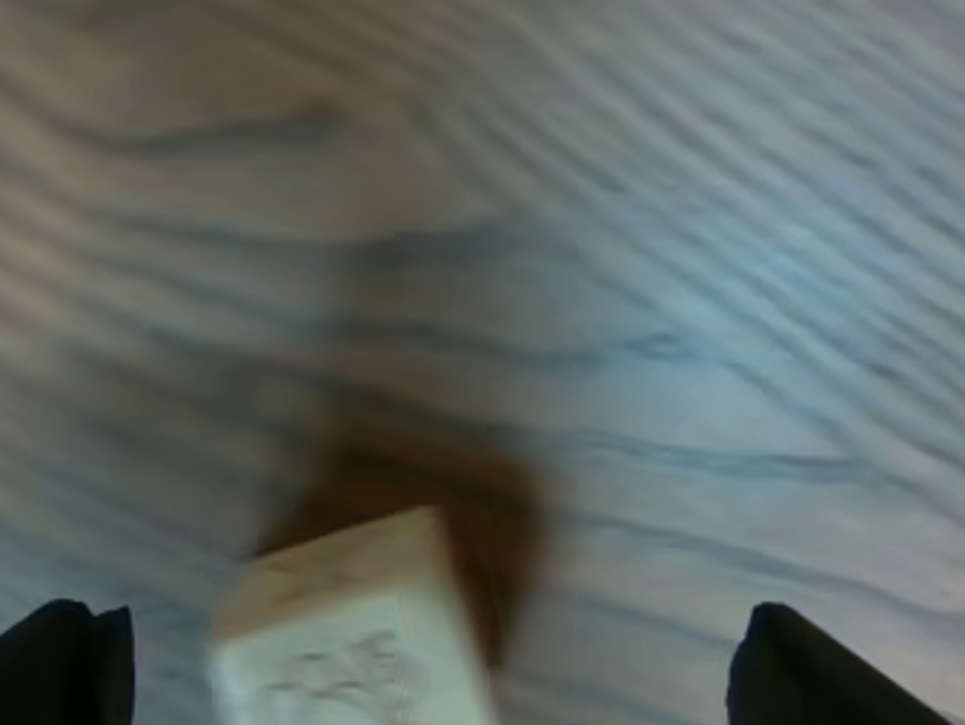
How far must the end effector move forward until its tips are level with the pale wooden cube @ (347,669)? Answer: It's 0.4 inches.
